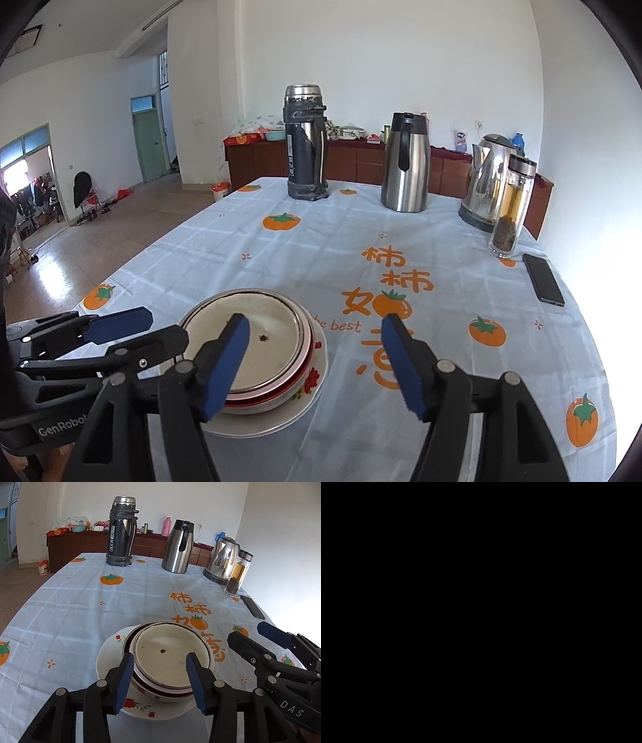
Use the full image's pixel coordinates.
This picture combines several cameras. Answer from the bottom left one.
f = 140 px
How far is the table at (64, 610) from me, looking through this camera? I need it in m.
around 0.32 metres

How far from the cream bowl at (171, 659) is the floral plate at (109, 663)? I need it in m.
around 0.10 metres

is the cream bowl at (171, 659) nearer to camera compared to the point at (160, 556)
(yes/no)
yes

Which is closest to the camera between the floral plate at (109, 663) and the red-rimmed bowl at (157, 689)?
the red-rimmed bowl

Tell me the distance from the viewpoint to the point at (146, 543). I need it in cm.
around 207 centimetres

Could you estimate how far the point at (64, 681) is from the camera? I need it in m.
around 0.18 metres

